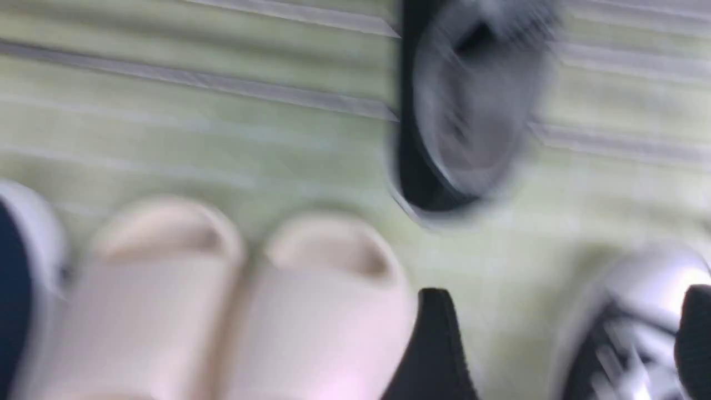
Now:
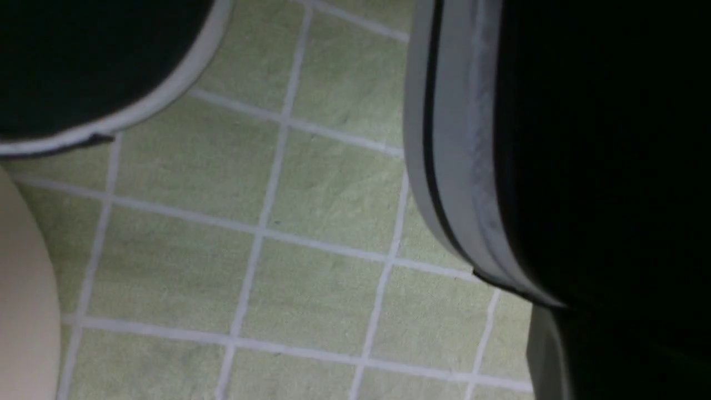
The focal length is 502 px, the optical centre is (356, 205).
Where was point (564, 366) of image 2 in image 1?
on the gripper
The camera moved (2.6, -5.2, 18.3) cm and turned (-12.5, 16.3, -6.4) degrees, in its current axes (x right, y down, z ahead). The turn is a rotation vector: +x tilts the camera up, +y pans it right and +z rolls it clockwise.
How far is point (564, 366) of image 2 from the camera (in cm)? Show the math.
In image 1: it moves with the camera, so can't triangulate
Depth ≈ 8.3 cm
